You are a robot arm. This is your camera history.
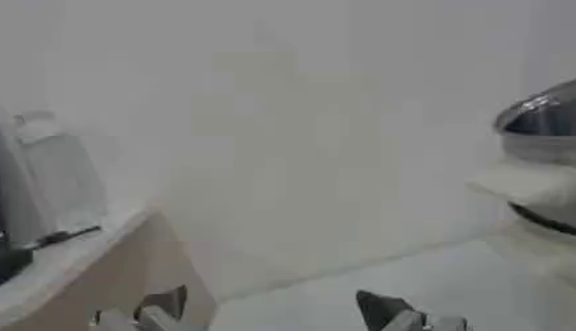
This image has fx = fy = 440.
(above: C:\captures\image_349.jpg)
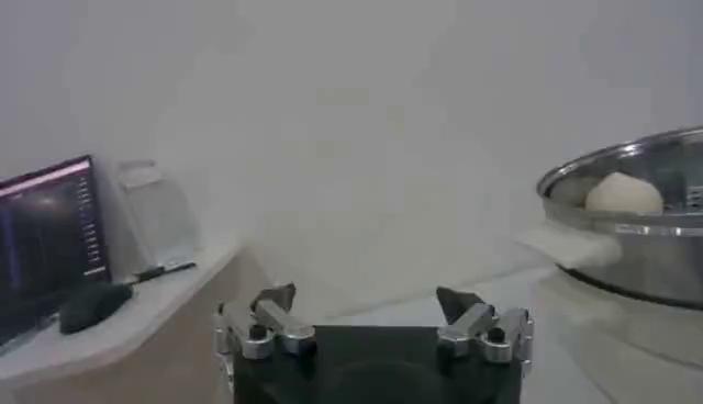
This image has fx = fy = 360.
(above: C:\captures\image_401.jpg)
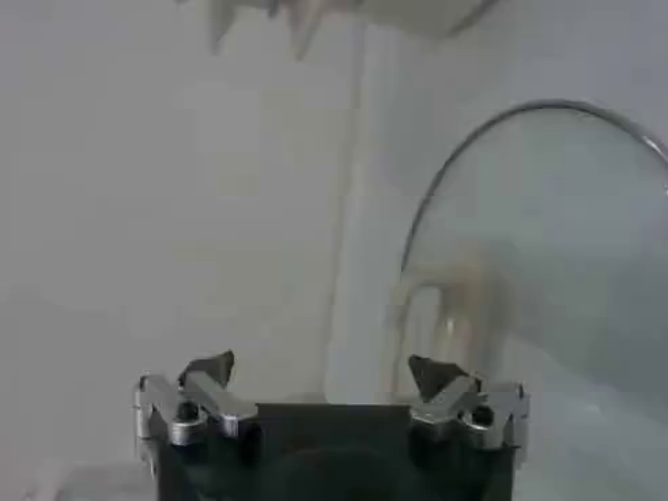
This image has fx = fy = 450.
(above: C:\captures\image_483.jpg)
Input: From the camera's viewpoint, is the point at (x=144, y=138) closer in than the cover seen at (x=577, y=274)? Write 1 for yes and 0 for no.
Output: 0
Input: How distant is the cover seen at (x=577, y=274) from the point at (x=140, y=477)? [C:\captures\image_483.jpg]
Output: Approximately 65 centimeters
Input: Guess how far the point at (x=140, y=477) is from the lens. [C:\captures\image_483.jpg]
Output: Approximately 63 centimeters
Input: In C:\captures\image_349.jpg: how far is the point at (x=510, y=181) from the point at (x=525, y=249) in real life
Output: Approximately 6 centimeters
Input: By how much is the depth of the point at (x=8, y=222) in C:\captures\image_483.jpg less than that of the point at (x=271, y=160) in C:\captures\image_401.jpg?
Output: 13 centimeters
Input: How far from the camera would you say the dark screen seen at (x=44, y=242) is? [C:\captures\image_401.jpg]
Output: Approximately 72 centimeters
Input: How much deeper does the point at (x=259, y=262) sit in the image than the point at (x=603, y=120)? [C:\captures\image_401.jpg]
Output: Approximately 13 centimeters
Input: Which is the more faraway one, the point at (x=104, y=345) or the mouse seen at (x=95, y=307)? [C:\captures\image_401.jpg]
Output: The mouse seen at (x=95, y=307)
